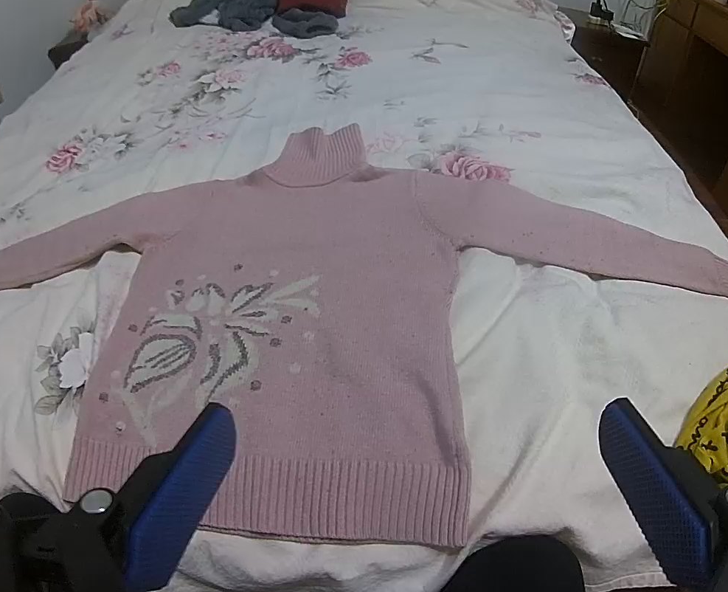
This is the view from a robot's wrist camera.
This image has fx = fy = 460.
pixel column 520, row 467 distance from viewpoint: 15.0 inches
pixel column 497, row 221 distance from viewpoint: 23.5 inches
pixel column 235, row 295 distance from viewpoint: 21.4 inches
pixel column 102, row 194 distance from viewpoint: 27.1 inches
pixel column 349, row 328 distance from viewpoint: 19.6 inches
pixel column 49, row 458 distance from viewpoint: 15.5 inches
